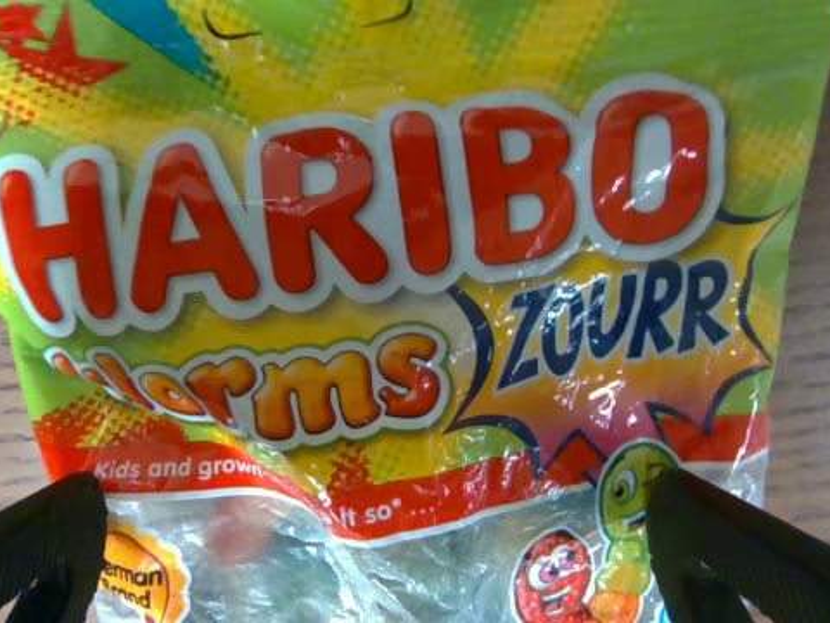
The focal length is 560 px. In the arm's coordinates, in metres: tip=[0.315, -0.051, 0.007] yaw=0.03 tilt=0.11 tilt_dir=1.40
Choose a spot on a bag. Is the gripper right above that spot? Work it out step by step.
Bag: at (367, 239)
Where the gripper would land: (367, 515)
Offset right in the image ≈ -0.001 m
Offset up in the image ≈ 0.047 m
Image right, in the arm's axes = (cos(yaw), sin(yaw)) = (cos(0.03), sin(0.03)) = (1.000, 0.030)
Image up, in the arm's axes = (-sin(yaw), cos(yaw)) = (-0.030, 1.000)
Move = offset right × image right + offset up × image up = -0.001 × (1.000, 0.030) + 0.047 × (-0.030, 1.000) = (-0.002, 0.047) m
New position = tip + move = (0.315, -0.051) + (-0.002, 0.047) = (0.313, -0.004) m
Length of the move = √((-0.002)² + 0.047²) = 0.047 m
Lined up (within 0.02 m)? 0.047 ≥ 0.02, so no
